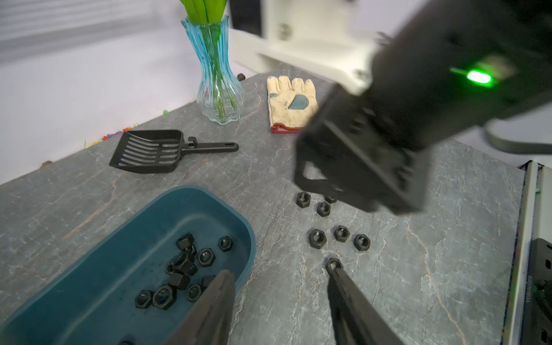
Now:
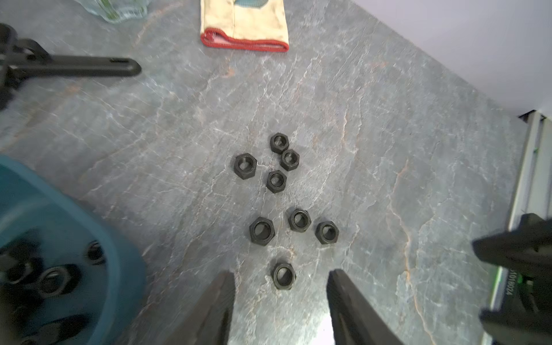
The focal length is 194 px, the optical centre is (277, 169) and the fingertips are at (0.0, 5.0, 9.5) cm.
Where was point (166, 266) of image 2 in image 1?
[260, 257]
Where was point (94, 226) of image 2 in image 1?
[241, 217]
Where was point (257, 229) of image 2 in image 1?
[316, 236]
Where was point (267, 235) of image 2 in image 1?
[321, 241]
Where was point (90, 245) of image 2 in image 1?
[222, 239]
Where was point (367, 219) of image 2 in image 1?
[391, 236]
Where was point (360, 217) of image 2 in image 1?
[385, 234]
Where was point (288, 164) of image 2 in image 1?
[330, 199]
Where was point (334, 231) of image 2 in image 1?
[367, 241]
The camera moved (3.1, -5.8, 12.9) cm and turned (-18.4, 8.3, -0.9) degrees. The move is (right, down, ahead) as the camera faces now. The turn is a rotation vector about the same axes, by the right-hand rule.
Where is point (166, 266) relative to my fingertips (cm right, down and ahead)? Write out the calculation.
Same point in image 1: (260, 257)
Lens distortion: small
With the camera's turn undone = (260, 257) rotated by (18.4, -8.3, 0.9) degrees = (233, 190)
Shift in y = 190 - 266 = -76 px
Pixels from centre = 190 - 169 = 21 px
Depth = (focal length * move down - pixels from centre * move ahead) / shift = (194 * (-5.8) - 21 * 12.9) / (-76) = (-1125.2 - 270.9) / (-76) = -1396.1 / (-76) = 18.4 cm
Right of the camera ≈ -10.6 cm
Down from the camera ≈ 8.6 cm
Offset = (right, down, depth) - fingertips = (-10.6, 8.6, 18.4) - (0.0, 5.0, 9.5) = (-10.6, 3.6, 8.9) cm
Between the fingers? no
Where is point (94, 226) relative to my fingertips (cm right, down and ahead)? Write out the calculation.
Same point in image 1: (241, 217)
Lens distortion: small
With the camera's turn undone = (241, 217) rotated by (18.4, -8.3, 0.9) degrees = (212, 153)
Shift in x = 212 - 94 = 118 px
Pixels from centre = 212 - 277 = -65 px
Depth = (focal length * move right - pixels from centre * move ahead) / shift = (194 * 3.1 - (-65) * 12.9) / 118 = (601.4 - (-838.5)) / 118 = 1439.9 / 118 = 12.2 cm
Right of the camera ≈ -11.6 cm
Down from the camera ≈ 3.3 cm
Offset = (right, down, depth) - fingertips = (-11.6, 3.3, 12.2) - (0.0, 5.0, 9.5) = (-11.6, -1.7, 2.7) cm
Between the fingers? no
